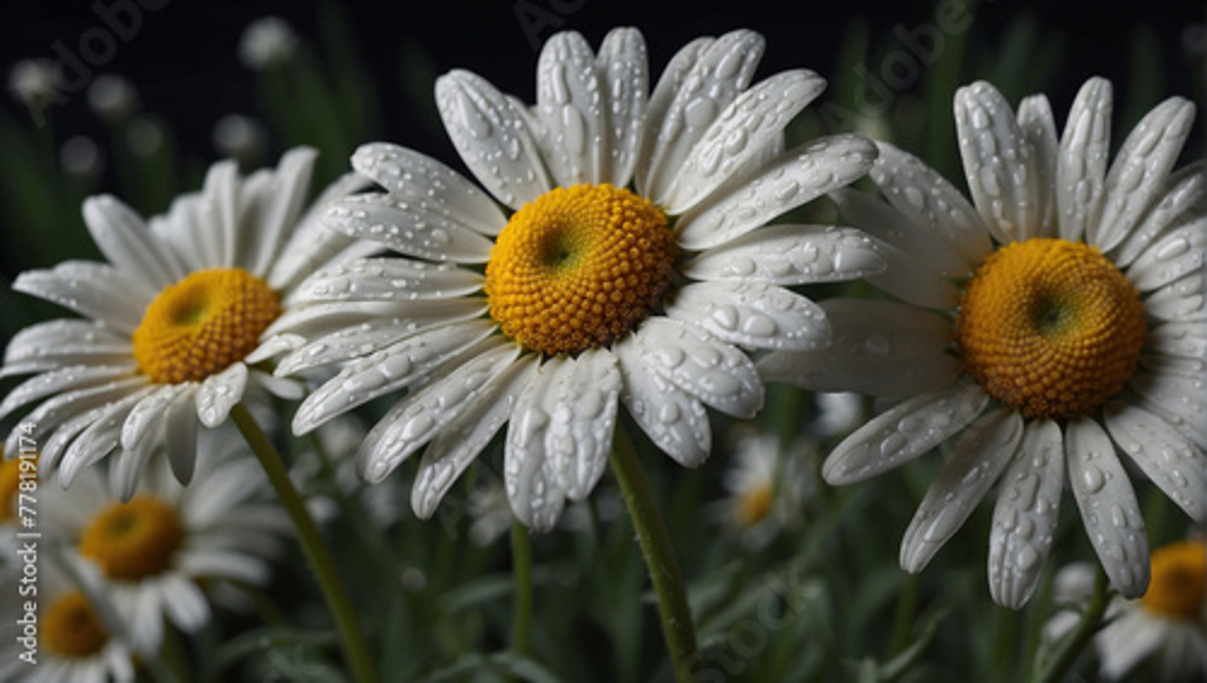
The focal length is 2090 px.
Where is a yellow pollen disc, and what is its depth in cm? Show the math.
Location: (578, 269)
Opposite edges: (491, 314), (665, 223)
Apparent span = √((665 − 491)² + (314 − 223)²) = 196 px
Real span ≈ 1.7 cm
Depth = focal length × real span / apparent span = 2090 × 1.7 / 196 = 18.1 cm
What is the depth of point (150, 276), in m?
0.214
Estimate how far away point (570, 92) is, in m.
0.186
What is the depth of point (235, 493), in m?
0.243
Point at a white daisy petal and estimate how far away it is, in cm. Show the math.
Location: (790, 257)
Opposite edges: (684, 264), (877, 252)
Apparent span = √((877 − 684)² + (264 − 252)²) = 193 px
Real span ≈ 1.5 cm
Depth = focal length × real span / apparent span = 2090 × 1.5 / 193 = 16.2 cm
